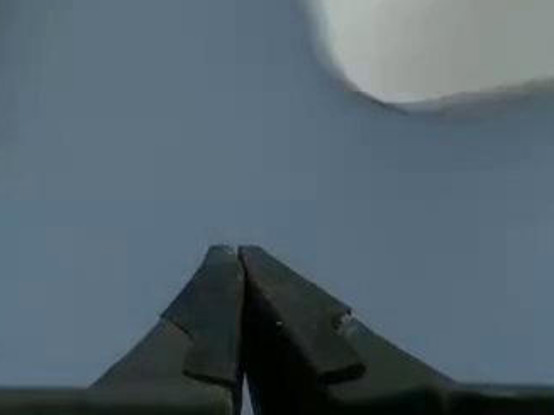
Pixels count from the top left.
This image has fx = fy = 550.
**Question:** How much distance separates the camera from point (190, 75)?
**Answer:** 15.6 cm

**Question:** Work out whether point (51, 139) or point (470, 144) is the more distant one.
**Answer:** point (470, 144)

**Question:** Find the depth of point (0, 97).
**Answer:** 14.4 cm

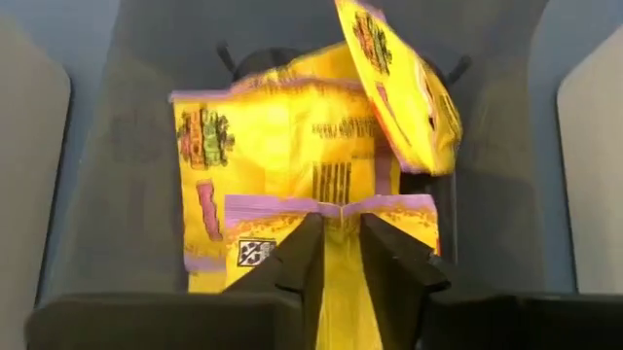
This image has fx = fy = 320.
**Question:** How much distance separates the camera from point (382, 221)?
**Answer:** 9.6 cm

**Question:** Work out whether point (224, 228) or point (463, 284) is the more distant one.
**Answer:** point (224, 228)

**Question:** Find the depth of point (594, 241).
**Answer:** 13.9 cm

